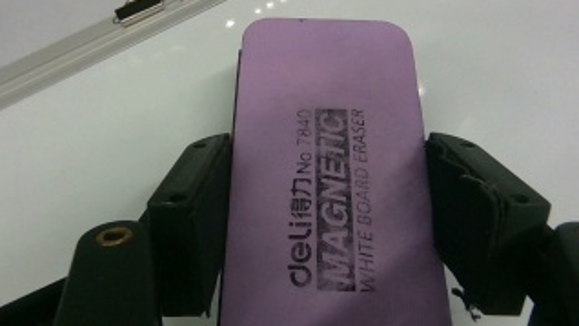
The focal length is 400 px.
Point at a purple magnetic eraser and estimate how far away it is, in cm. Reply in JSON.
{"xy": [335, 305], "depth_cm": 7.8}
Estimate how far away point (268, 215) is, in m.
0.085
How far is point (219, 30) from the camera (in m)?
0.158
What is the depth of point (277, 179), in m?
0.088
